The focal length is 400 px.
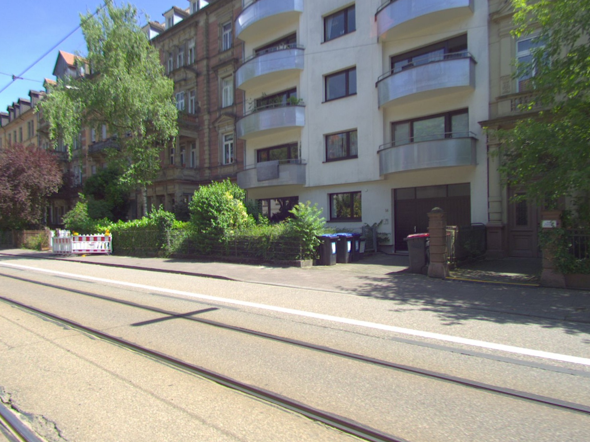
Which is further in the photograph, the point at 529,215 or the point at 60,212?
the point at 60,212

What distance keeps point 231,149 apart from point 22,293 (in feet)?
52.2

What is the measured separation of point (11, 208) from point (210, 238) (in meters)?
23.9

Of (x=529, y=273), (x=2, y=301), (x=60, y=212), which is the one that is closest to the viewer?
(x=2, y=301)

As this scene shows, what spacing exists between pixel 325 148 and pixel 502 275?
1044 cm

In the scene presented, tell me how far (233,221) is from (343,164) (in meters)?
6.02

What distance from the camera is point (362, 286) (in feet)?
34.0

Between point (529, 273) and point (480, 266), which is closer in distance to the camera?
point (529, 273)

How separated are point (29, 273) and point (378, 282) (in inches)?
536

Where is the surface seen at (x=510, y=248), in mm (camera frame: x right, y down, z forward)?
(7948, 1005, 15083)

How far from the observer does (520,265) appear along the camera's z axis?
14.0m

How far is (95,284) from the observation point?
11678 millimetres

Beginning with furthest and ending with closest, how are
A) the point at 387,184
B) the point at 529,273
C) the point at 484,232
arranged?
the point at 387,184, the point at 484,232, the point at 529,273

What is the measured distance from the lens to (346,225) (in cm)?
1901

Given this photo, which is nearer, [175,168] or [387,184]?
[387,184]

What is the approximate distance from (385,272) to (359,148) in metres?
7.34

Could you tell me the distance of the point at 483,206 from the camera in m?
15.3

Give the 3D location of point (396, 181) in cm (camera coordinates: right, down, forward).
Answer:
(441, -165, 1744)

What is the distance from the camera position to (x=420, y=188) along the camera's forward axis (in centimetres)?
1678

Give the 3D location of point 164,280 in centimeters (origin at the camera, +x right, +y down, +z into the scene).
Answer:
(-430, 189, 1280)

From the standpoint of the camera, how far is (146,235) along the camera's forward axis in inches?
770

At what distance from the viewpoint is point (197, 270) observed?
14.8 meters

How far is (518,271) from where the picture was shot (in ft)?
41.5
